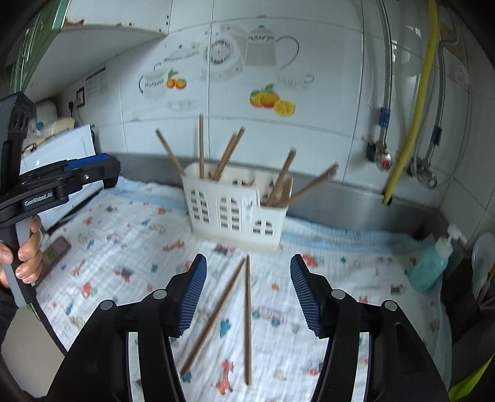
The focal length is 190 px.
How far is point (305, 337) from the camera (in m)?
0.227
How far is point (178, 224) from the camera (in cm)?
42.9
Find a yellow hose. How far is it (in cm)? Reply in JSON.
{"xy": [399, 166], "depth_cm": 31.4}
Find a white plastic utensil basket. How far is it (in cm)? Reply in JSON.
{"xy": [227, 214], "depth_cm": 33.6}
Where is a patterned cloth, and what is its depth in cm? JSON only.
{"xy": [131, 239], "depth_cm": 37.4}
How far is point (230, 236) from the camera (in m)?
0.368
